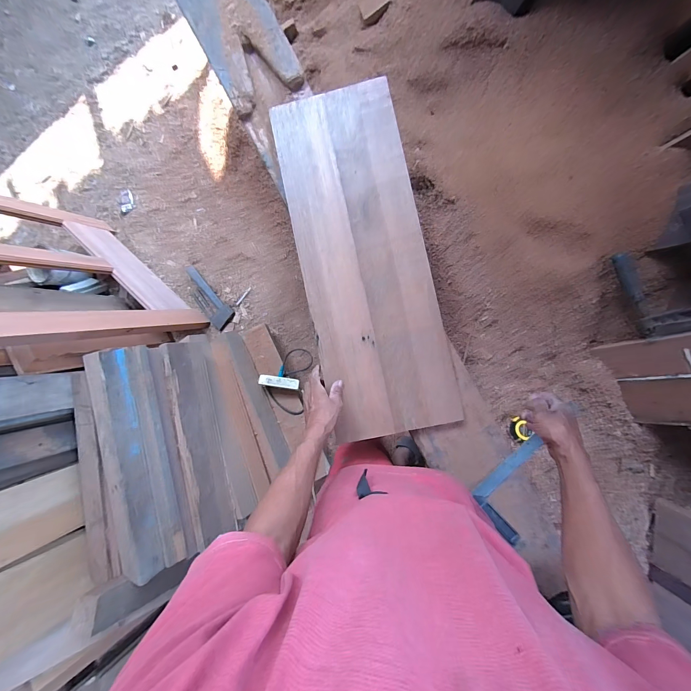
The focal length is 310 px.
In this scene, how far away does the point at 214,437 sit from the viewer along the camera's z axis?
1.063m

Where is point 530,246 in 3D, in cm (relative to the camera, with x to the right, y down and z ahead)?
(47.0, -25.1, 78.2)

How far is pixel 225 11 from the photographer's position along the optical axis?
2.342 feet

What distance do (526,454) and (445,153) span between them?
0.775m

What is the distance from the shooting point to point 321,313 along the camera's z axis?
688 mm

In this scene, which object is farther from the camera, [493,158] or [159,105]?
[159,105]

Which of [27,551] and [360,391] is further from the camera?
[27,551]

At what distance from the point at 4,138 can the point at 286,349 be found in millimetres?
2140

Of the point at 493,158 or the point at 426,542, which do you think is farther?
the point at 493,158

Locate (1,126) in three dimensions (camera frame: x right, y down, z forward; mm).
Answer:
(-1996, -1272, 1790)

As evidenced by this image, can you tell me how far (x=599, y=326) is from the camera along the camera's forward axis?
808 millimetres

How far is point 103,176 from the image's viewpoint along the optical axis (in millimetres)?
1613

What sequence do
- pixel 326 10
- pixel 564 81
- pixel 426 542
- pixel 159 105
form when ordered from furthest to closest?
pixel 159 105 → pixel 326 10 → pixel 564 81 → pixel 426 542

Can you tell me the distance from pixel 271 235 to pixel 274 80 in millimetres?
694

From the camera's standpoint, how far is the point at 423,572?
11.68 inches

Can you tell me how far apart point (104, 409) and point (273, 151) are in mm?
826

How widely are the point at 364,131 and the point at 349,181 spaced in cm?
11.6

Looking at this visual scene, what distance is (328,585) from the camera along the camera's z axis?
0.253 metres

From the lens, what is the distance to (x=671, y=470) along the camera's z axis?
0.868 metres

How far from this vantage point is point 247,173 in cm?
135.9

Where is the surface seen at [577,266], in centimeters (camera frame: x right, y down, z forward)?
(56.4, -19.2, 74.9)

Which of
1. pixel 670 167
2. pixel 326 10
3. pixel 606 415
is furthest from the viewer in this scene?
pixel 326 10

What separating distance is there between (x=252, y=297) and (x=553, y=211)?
1158 mm
